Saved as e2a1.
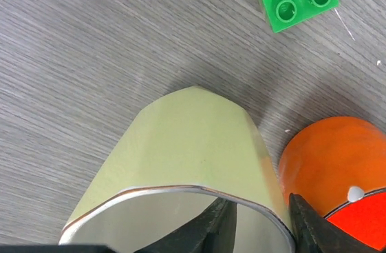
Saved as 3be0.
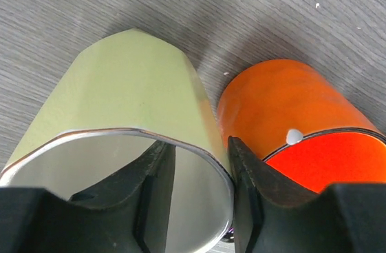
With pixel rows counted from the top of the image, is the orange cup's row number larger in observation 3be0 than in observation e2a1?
no
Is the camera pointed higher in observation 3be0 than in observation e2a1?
no
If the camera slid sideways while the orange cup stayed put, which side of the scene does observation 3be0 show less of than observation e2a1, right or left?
left
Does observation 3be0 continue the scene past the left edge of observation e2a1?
no
